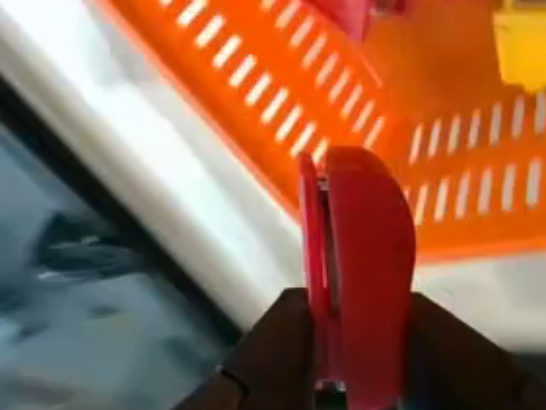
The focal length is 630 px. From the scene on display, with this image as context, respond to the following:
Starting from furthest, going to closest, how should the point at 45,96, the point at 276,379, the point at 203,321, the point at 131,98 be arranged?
the point at 203,321, the point at 45,96, the point at 131,98, the point at 276,379

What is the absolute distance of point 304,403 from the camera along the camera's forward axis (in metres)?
0.072

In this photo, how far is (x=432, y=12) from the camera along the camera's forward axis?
0.178m

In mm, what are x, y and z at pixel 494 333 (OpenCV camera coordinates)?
(99, 57, 275)

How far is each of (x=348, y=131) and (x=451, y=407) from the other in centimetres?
13.8

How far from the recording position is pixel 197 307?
1.252 feet

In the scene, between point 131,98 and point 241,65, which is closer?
point 241,65

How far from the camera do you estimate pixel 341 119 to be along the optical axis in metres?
0.198

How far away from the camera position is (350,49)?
198 millimetres

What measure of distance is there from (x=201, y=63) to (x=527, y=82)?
8.6 centimetres

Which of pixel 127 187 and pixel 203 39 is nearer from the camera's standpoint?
pixel 203 39

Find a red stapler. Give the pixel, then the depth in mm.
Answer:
[356, 280], 88 mm

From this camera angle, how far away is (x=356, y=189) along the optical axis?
9.2 centimetres

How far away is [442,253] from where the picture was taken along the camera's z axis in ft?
0.538

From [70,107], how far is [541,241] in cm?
22.7

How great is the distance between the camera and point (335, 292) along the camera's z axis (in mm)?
92

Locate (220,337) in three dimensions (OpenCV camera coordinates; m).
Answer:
(-0.033, 0.084, 0.398)
